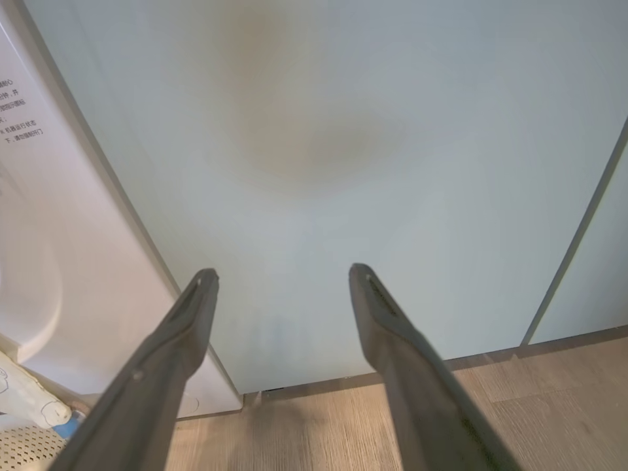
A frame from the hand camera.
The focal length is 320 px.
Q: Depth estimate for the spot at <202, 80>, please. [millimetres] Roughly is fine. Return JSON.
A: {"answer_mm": 195}
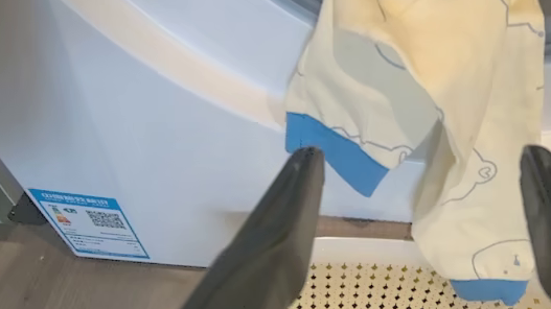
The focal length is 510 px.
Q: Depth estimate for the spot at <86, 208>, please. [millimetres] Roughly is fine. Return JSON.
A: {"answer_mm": 467}
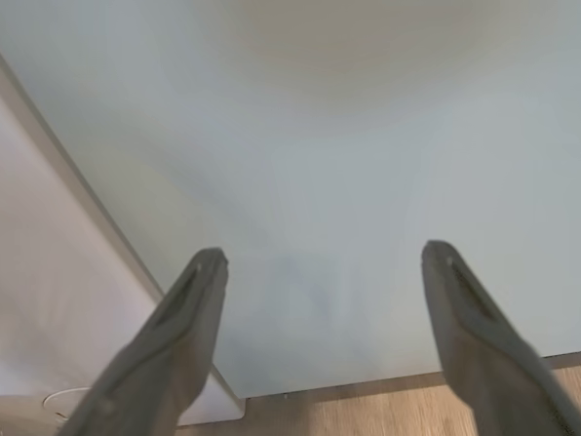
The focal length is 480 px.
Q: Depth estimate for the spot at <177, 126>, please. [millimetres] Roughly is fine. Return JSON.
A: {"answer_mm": 210}
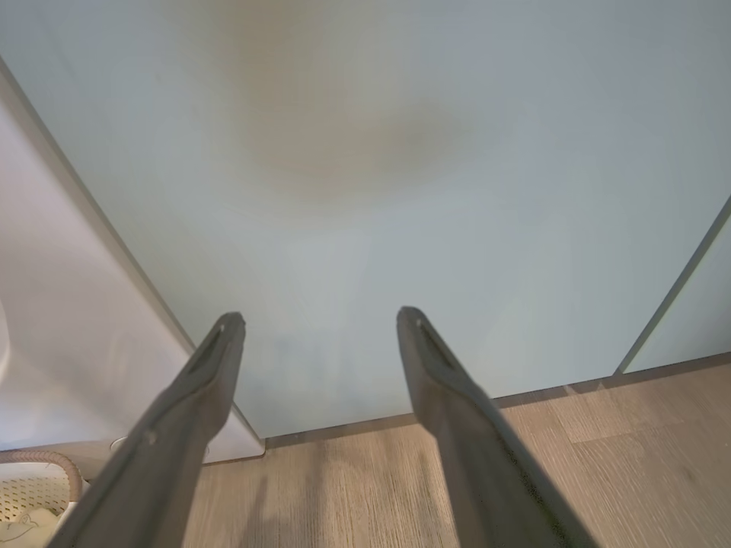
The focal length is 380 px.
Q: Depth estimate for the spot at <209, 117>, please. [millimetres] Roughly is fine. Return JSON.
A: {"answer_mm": 168}
